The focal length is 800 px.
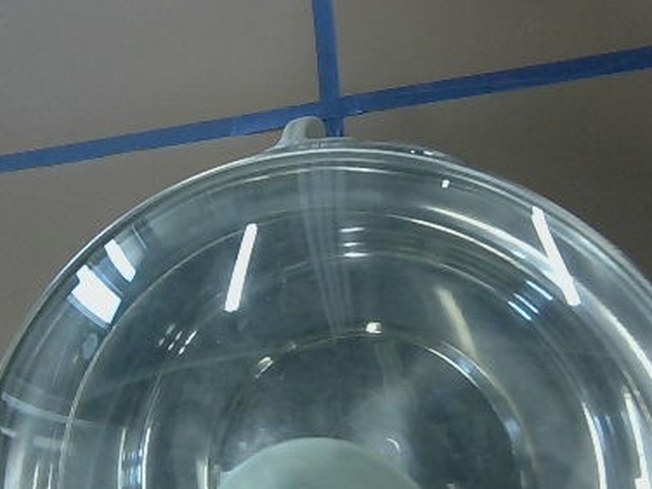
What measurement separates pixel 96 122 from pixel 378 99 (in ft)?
0.482

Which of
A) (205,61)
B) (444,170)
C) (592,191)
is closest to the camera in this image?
(444,170)

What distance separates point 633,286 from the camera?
0.236m

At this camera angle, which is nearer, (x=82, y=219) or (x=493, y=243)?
(x=493, y=243)

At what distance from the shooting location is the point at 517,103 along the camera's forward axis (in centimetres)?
38.0

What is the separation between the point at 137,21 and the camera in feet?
1.370

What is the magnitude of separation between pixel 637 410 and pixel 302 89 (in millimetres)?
225

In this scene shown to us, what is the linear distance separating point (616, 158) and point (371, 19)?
0.436 ft

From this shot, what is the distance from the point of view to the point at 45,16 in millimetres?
427

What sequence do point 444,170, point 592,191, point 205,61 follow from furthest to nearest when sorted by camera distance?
point 205,61 > point 592,191 > point 444,170

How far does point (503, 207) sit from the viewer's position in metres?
0.247

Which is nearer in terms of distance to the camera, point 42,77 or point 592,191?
point 592,191

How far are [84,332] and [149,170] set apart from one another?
15.2 centimetres

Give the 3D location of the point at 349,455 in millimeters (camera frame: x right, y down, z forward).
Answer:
(6, 55, 208)

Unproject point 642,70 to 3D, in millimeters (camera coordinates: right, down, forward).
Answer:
(144, -79, 373)

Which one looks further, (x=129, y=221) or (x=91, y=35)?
(x=91, y=35)

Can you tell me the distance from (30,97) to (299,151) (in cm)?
22.6

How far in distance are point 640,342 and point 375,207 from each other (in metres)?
0.091

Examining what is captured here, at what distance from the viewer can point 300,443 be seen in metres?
0.212

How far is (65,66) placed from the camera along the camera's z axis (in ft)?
1.384

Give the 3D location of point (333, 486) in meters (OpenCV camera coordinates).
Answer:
(0.002, 0.061, 0.200)

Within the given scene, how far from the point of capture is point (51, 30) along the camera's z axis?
0.426 m

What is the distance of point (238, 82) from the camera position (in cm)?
40.4
